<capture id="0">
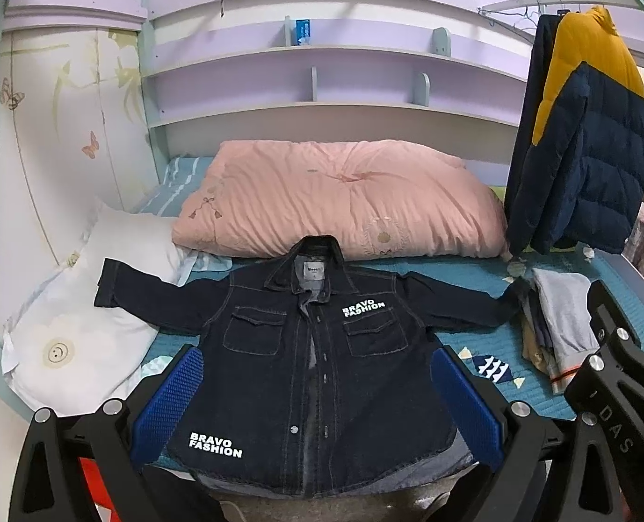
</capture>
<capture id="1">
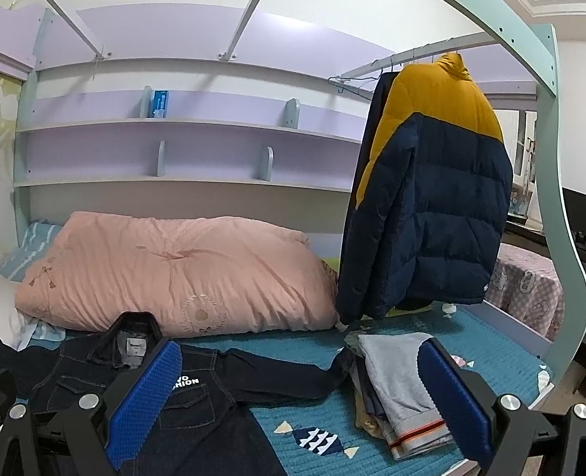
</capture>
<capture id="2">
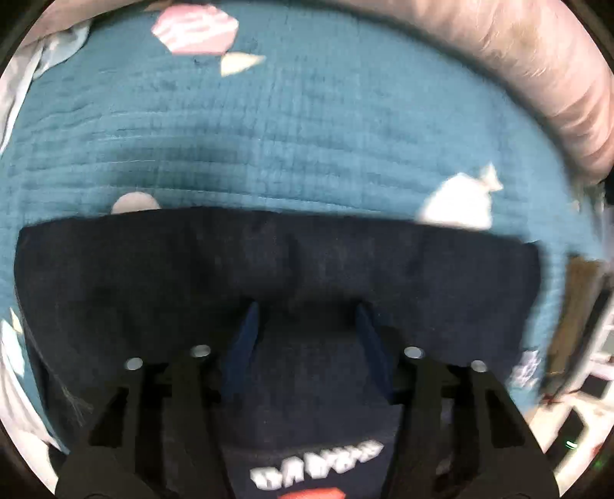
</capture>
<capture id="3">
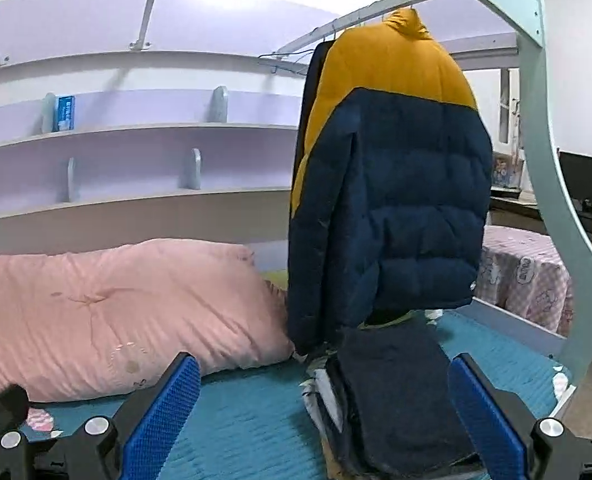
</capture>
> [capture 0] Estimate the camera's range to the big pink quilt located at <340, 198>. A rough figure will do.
Roughly 33 in.
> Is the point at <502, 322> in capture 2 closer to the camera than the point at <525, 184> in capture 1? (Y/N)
Y.
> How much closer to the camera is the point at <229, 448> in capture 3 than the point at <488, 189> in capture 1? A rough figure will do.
12 in.
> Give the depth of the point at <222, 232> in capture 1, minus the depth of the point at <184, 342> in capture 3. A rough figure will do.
9 in.
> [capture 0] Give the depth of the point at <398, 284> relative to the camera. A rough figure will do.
Roughly 30 in.
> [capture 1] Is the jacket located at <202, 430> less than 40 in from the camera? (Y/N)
Y.
